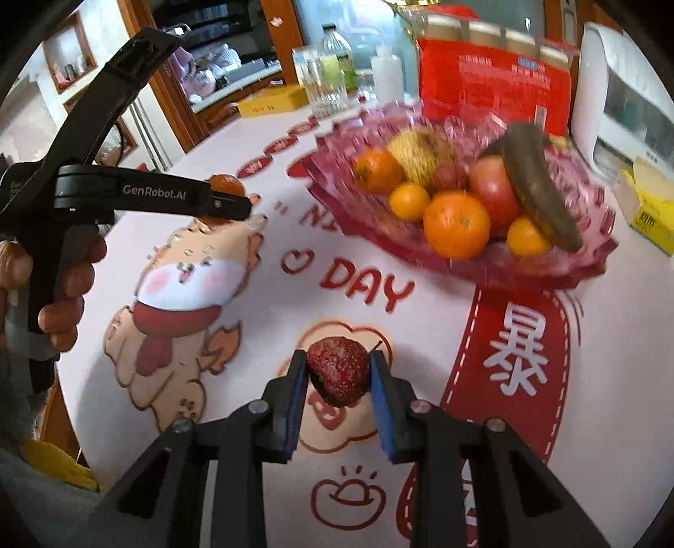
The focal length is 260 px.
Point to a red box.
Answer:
[493,80]

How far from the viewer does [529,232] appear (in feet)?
0.455

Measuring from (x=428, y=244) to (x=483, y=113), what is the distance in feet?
0.722

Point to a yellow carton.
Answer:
(649, 207)

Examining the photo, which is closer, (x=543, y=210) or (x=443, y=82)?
(x=543, y=210)

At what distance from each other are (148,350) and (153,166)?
1451mm

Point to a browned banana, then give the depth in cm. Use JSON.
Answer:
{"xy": [539, 186], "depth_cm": 11.6}

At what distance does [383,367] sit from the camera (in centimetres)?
10.4

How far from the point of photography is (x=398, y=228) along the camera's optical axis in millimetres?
184

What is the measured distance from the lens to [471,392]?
0.457ft

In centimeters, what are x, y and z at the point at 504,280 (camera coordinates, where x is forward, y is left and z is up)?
(10.3, -7.9, 0.5)

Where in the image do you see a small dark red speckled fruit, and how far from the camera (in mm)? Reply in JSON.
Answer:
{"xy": [338, 371], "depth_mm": 107}

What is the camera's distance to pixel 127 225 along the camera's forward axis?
0.362 m

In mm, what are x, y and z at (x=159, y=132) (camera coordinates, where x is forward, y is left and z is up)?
(973, 996, 875)

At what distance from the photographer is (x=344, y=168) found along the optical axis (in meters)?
0.208

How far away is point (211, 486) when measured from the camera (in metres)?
0.128

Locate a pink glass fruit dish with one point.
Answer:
(548, 270)

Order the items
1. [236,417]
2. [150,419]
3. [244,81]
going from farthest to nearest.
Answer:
[244,81] > [150,419] > [236,417]

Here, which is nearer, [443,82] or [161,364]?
[161,364]

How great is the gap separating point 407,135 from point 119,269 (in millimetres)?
420

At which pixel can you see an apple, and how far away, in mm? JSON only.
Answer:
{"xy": [493, 190], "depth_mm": 158}

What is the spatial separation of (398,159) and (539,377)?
0.203 metres

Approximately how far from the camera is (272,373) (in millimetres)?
171
